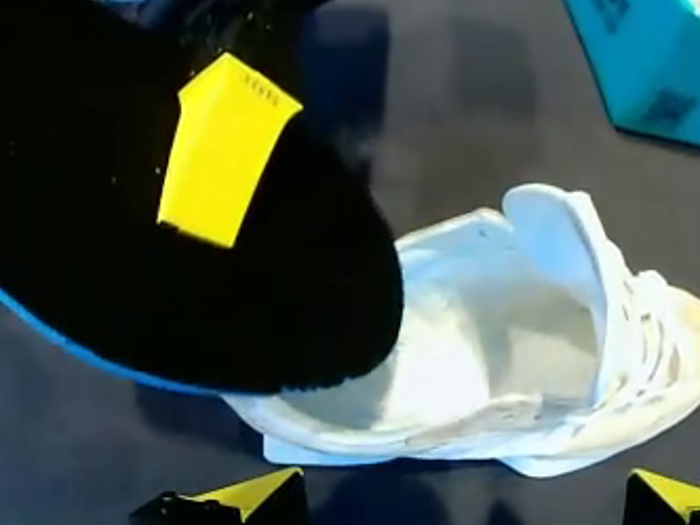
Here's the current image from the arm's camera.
Is it the point at (566, 256) or the point at (184, 226) that's closer to the camera?
=> point at (184, 226)
How much greater is the camera distance to the point at (490, 89) than to the point at (504, 485)? Answer in m.
=> 0.134
Range to the point at (129, 502)? Answer in m.
=> 0.232
